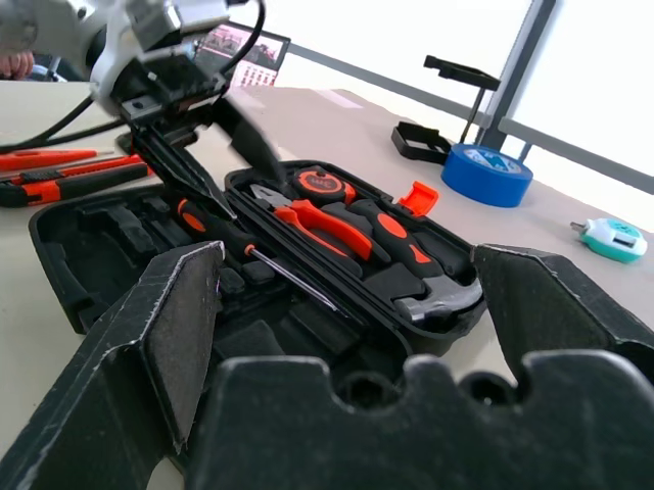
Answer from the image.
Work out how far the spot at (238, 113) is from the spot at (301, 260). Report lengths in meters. 0.116 m.
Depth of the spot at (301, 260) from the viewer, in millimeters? 281 mm.
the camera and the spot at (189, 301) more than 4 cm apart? Yep.
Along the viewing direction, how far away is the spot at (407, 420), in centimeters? 4.4 cm.
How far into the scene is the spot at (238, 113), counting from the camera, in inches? 11.5 in.
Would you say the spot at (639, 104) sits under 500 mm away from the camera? Nope.
